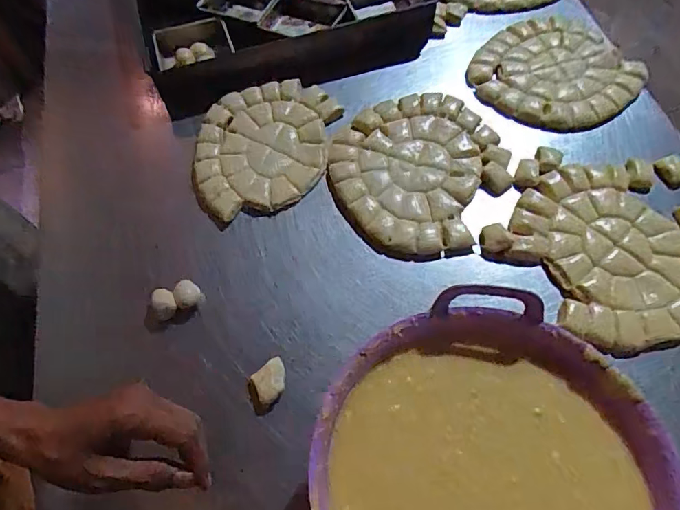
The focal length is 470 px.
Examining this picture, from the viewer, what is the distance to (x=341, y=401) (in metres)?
0.420

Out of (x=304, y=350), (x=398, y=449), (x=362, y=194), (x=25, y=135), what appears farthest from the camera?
(x=25, y=135)

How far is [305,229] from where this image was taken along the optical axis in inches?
23.91

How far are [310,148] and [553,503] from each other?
1.583 ft

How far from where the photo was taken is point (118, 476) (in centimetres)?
32.5

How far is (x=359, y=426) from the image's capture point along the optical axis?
1.413 feet

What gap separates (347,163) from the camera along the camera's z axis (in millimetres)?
639

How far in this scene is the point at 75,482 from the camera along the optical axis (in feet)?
1.054

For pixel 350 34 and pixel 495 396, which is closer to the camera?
pixel 495 396

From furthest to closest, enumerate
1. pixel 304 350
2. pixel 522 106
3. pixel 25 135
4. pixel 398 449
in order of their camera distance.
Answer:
1. pixel 25 135
2. pixel 522 106
3. pixel 304 350
4. pixel 398 449

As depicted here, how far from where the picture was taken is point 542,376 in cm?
44.5

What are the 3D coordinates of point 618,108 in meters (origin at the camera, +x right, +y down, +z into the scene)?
(0.388, -0.206, 0.689)

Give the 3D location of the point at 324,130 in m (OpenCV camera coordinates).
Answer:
(-0.023, -0.175, 0.661)

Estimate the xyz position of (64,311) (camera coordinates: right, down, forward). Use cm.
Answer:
(-31.8, 6.5, 51.8)

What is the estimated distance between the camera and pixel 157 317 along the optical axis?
551 millimetres

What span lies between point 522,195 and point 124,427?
0.525 meters

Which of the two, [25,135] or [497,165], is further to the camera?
[25,135]

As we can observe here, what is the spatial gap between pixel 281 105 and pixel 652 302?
52.5 cm

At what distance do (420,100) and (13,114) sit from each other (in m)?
1.892

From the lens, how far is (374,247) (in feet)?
1.955

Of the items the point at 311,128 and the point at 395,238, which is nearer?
the point at 395,238

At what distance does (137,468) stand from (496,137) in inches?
22.94

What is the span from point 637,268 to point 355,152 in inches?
14.46
